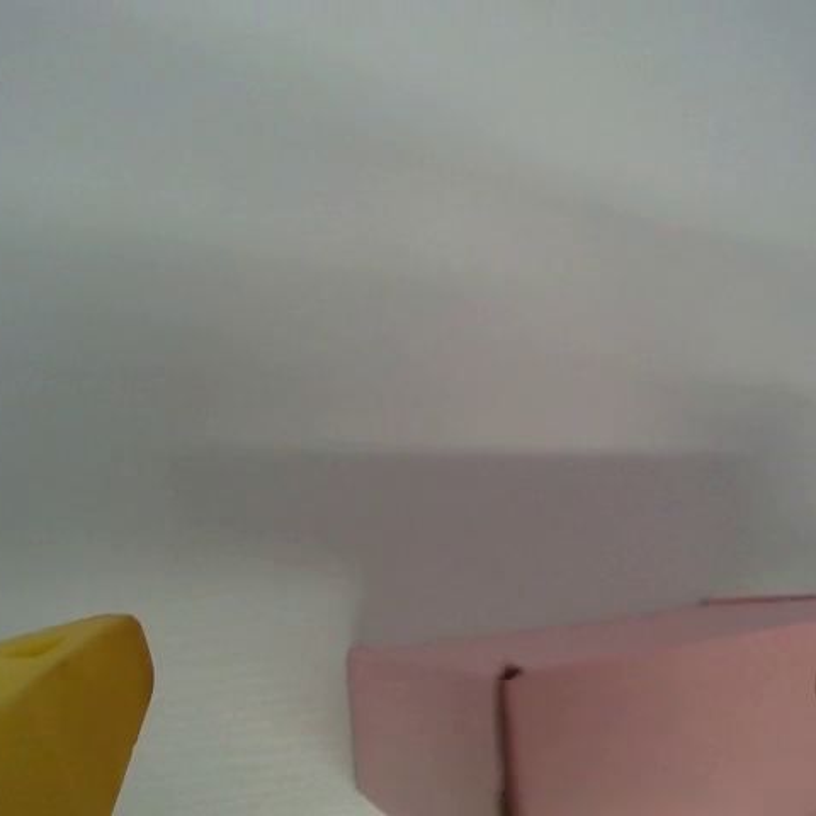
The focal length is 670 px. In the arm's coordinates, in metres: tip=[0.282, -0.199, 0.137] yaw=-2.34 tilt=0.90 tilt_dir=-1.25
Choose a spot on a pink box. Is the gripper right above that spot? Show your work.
Pink box: pixel (504, 721)
Where the gripper would land: (289, 639)
Offset right in the picture ≈ 0.020 m
Offset up in the picture ≈ -0.014 m
Picture right, in the arm's axes = (cos(yaw), sin(yaw)) = (cos(-2.34), sin(-2.34)) = (-0.696, -0.718)
Picture up, in the arm's axes = (-sin(yaw), cos(yaw)) = (0.718, -0.696)
Move = offset right × picture right + offset up × picture up = 0.020 × (-0.696, -0.718) + (-0.014) × (0.718, -0.696) = (-0.024, -0.005) m
New position = tip + move = (0.282, -0.199) + (-0.024, -0.005) = (0.258, -0.204) m
Distance to move = √((-0.024)² + (-0.005)²) = 0.025 m
Lined up (within 0.02 m)? 0.025 ≥ 0.02, so no
